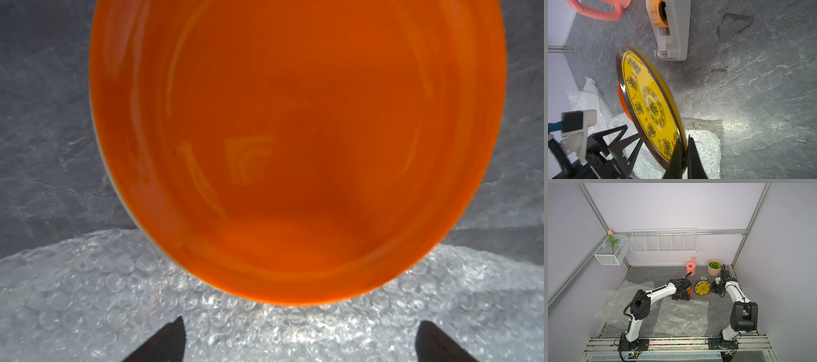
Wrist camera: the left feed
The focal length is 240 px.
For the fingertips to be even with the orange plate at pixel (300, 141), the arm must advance 0.05 m.
